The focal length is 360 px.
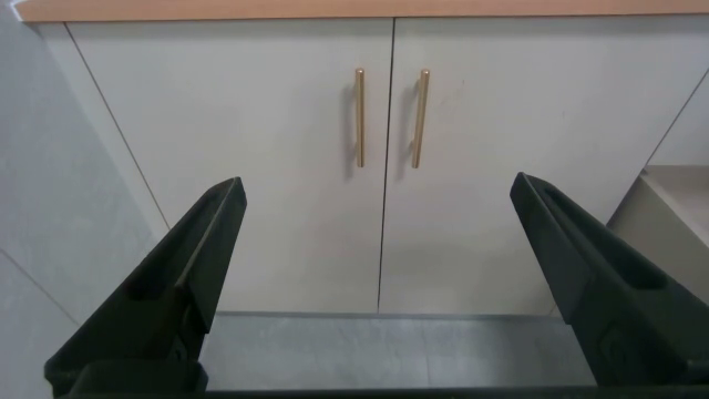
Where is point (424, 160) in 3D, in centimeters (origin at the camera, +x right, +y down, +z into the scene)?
(11.1, -6.8, 54.1)

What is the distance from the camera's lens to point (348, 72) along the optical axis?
450 millimetres

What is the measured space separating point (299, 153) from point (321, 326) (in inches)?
22.04

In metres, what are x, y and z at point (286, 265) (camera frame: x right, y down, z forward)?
(-0.134, 0.124, 0.727)

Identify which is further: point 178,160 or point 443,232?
point 443,232

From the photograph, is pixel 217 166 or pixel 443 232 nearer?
pixel 217 166

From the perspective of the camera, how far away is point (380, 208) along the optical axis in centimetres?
61.4

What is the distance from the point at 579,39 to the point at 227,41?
0.422m

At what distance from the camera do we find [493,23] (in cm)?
40.4

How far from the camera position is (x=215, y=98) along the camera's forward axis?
479mm

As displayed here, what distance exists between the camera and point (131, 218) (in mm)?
610

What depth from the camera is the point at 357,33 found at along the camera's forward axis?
1.368ft

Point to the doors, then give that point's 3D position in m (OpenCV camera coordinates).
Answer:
(500, 166), at (0.229, -0.059, 0.545)

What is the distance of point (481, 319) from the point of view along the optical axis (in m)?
0.938

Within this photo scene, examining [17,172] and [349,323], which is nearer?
[17,172]

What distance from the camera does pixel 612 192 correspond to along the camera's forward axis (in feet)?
1.871

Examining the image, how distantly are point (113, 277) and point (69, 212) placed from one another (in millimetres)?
140

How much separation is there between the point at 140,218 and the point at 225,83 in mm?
330
